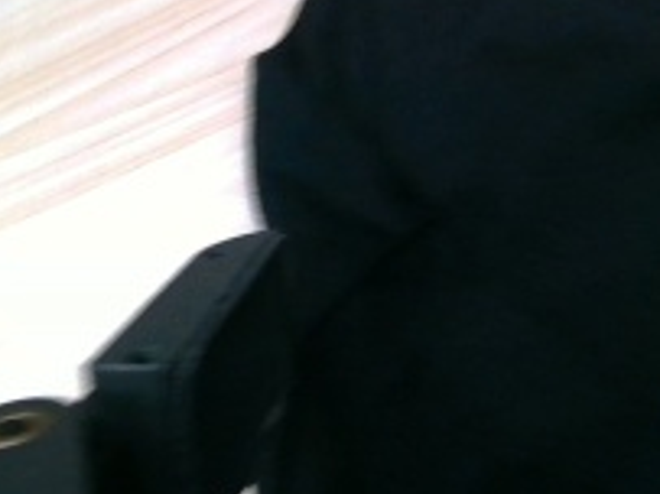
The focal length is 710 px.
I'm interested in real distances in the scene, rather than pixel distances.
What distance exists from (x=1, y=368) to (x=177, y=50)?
0.276 ft

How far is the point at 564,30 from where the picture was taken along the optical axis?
158 mm

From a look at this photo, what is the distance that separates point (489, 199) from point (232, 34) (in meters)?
0.082

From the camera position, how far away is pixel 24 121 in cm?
18.8

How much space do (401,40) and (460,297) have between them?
0.068m

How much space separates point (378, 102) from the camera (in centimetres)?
16.4

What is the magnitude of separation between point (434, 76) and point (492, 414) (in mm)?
82

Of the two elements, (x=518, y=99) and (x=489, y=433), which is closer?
(x=489, y=433)

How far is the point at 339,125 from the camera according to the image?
0.165 metres

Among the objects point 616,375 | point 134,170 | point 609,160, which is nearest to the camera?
point 616,375

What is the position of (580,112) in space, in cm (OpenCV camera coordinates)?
(5.5, -3.0, 14.9)

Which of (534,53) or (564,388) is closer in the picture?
(564,388)

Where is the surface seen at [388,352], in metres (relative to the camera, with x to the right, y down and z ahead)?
(0.011, 0.020, 0.134)

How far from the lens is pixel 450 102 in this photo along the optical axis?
16.0cm

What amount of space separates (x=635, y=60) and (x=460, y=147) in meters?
0.045

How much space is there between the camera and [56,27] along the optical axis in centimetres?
19.7

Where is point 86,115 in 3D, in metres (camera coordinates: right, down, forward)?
(-0.058, -0.032, 0.184)

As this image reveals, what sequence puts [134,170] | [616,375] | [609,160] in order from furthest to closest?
[134,170]
[609,160]
[616,375]

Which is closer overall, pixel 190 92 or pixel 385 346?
pixel 385 346

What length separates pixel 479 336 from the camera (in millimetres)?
130

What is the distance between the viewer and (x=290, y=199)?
0.158 metres

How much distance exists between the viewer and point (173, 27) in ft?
0.618
